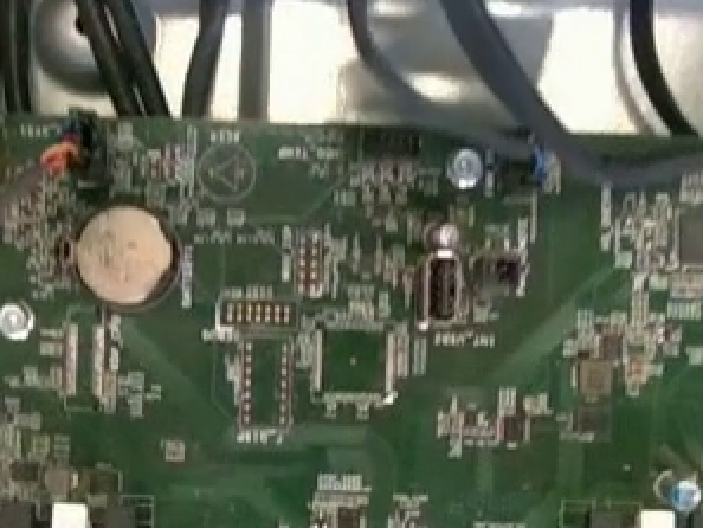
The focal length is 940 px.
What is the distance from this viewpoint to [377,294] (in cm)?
20.1

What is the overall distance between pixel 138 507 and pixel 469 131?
104 mm

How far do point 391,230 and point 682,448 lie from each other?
7.7 cm

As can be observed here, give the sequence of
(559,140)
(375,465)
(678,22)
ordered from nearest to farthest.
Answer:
(559,140), (375,465), (678,22)

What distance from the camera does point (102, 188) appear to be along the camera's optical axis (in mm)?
200

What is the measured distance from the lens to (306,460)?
19.6 cm

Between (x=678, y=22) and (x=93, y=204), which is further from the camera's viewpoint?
(x=678, y=22)

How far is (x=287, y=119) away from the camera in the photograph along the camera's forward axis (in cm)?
21.7

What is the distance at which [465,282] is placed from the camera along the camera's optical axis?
0.202 m

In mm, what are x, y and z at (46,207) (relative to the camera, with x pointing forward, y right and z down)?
(199, -65, -12)

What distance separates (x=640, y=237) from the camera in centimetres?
20.5

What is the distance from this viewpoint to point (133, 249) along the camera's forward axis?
0.193m

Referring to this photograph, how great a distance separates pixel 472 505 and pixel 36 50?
5.58 inches

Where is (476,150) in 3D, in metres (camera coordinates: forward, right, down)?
(0.205, 0.026, -0.024)

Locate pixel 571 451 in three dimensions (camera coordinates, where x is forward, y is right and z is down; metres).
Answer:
(0.199, 0.047, 0.040)

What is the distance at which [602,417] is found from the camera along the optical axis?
200 millimetres

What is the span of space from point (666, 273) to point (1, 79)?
154mm

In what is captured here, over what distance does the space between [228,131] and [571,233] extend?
0.250ft

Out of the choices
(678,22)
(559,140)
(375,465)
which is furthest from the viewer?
(678,22)

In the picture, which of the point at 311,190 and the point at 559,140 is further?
the point at 311,190

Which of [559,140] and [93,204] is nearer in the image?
[559,140]

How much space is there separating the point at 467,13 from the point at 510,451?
0.094 metres

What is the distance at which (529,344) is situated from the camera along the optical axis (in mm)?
201
